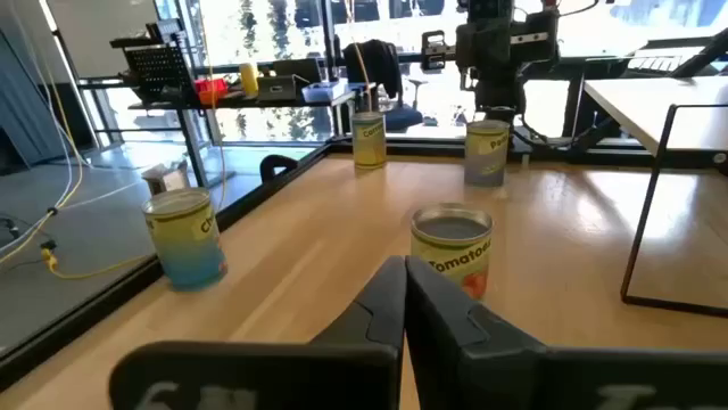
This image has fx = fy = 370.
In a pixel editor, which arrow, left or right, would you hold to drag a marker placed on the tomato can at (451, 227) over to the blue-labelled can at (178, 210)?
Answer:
left
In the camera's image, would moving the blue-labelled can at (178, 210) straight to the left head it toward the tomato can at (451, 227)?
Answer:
no
